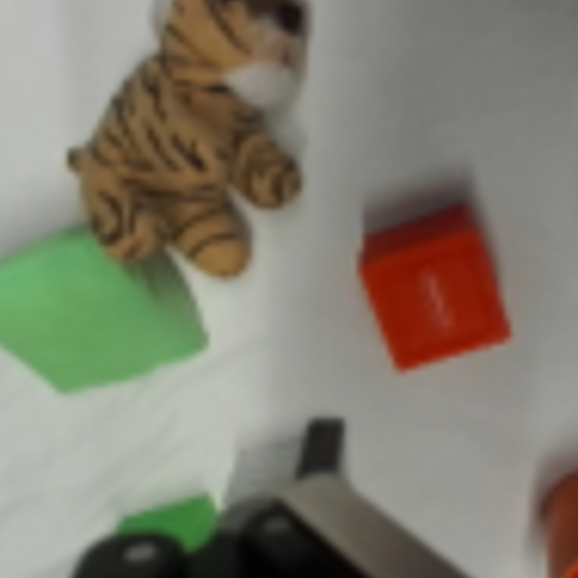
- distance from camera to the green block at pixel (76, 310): 365 millimeters.
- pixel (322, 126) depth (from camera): 370 millimeters.
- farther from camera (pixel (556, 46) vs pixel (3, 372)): Pixel (3, 372).
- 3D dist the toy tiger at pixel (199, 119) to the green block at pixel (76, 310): 111 millimeters.
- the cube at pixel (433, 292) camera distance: 333 millimeters.
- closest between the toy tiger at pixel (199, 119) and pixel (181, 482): The toy tiger at pixel (199, 119).
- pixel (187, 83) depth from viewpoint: 331 millimeters.
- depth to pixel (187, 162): 305 millimeters.
